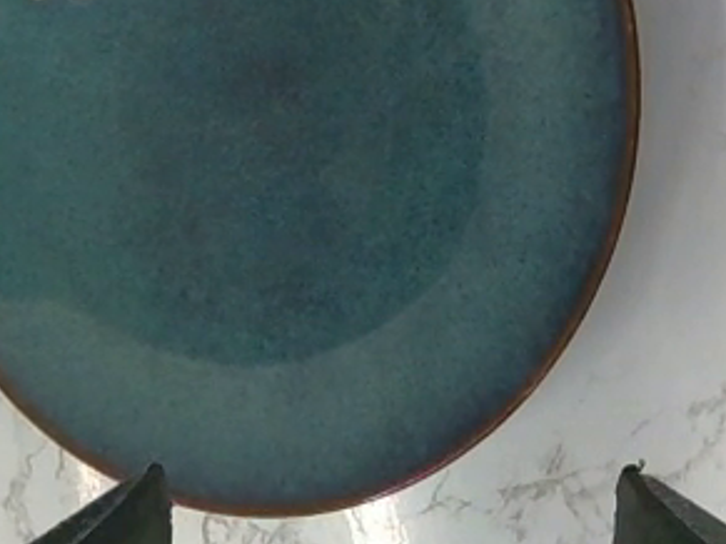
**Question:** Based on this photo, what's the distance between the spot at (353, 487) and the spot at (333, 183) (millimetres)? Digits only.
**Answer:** 83

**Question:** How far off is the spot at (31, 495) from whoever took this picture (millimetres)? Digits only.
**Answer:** 344

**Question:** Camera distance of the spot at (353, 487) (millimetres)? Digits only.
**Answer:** 256

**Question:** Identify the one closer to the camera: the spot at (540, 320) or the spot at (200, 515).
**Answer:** spot at (540, 320)

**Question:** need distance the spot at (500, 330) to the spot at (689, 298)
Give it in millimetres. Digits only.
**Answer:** 58

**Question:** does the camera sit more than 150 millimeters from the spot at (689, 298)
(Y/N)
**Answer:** Y

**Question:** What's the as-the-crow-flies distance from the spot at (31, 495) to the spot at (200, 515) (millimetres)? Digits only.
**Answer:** 67

